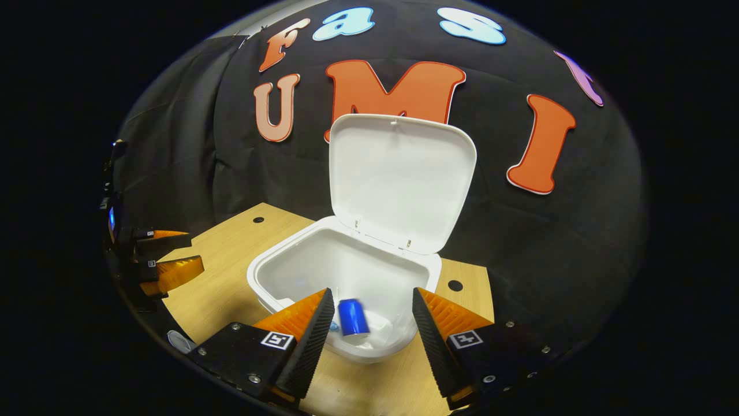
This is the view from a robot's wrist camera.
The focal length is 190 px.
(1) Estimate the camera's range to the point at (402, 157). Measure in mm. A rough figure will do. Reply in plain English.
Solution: The picture puts the point at (402, 157) at a depth of 202 mm.
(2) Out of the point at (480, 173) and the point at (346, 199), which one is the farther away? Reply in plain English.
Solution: Measured from the camera, the farther of the point at (480, 173) and the point at (346, 199) is the point at (480, 173).
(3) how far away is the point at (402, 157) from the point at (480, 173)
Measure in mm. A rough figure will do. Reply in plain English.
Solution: The 3D distance between the point at (480, 173) and the point at (402, 157) comes to 292 mm.
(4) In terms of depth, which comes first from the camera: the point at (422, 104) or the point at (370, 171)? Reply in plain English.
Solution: Of the point at (422, 104) and the point at (370, 171), the one in front from the camera's view is the point at (370, 171).
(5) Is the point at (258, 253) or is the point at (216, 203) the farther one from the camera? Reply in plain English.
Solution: Checking the point at (258, 253) against the point at (216, 203), the farther from the camera turns out to be the point at (216, 203).
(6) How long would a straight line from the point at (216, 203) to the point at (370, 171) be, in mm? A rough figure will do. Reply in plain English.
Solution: The distance separating the point at (216, 203) and the point at (370, 171) is roughly 880 mm.
